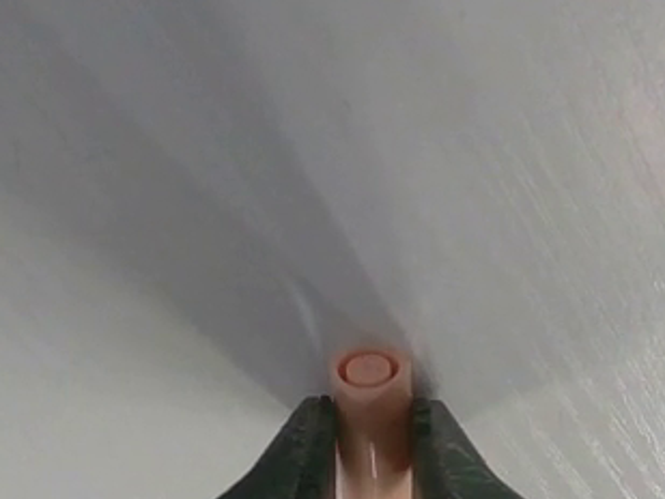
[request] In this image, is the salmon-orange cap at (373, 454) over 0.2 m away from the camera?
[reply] no
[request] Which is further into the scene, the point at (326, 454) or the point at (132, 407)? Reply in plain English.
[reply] Looks like the point at (132, 407).
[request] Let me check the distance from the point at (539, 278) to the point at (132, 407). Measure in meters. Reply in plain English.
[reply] My estimate is 0.072 m.
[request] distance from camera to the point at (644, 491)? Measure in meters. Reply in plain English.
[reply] About 0.150 m.
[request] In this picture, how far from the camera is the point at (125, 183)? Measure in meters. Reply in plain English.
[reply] Roughly 0.132 m from the viewpoint.
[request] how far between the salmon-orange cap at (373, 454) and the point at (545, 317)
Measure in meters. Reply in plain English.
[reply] About 0.034 m, straight-line.
